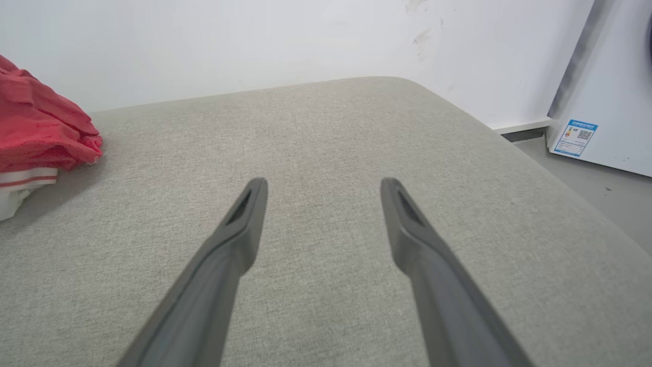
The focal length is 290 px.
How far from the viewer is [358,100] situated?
0.425 meters

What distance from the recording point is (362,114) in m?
0.388

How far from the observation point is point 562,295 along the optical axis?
0.681ft

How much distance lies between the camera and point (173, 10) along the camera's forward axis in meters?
0.524

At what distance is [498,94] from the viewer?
818 mm

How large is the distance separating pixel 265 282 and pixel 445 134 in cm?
27.5

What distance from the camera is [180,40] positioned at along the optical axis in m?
0.556

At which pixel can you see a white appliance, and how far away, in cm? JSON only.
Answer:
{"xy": [631, 79], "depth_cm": 69.0}

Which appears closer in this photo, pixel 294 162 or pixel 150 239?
pixel 150 239

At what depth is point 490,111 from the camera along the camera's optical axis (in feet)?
2.778

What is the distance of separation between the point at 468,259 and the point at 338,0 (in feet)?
1.878

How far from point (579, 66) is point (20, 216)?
116.8cm

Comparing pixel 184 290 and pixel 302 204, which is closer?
pixel 184 290

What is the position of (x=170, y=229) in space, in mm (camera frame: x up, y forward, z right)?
(-38, 237, -129)

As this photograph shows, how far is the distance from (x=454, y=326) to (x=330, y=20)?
0.657 metres

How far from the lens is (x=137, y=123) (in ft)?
1.258

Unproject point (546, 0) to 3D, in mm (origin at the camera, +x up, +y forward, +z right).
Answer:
(449, 675, 541)

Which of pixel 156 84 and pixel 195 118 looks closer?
pixel 195 118
